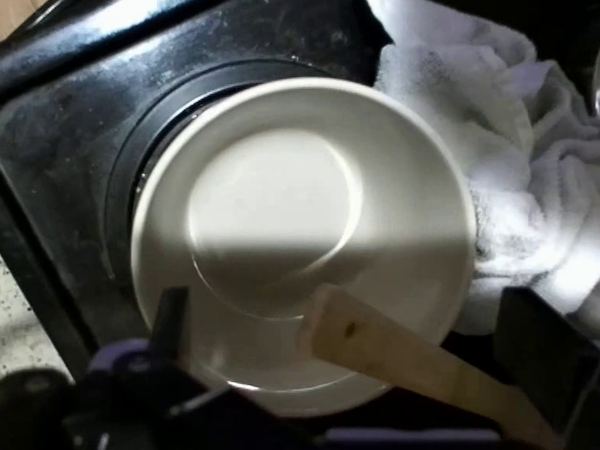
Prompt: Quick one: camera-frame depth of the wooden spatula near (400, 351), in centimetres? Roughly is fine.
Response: 23cm

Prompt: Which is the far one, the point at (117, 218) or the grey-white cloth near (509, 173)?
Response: The point at (117, 218)

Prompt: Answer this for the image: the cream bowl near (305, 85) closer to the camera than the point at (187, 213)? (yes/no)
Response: Yes

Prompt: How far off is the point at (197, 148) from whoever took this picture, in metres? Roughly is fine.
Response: 0.27m

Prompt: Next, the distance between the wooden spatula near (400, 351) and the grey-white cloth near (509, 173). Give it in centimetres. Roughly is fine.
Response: 10cm

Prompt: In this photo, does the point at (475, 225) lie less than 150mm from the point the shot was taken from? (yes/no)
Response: No

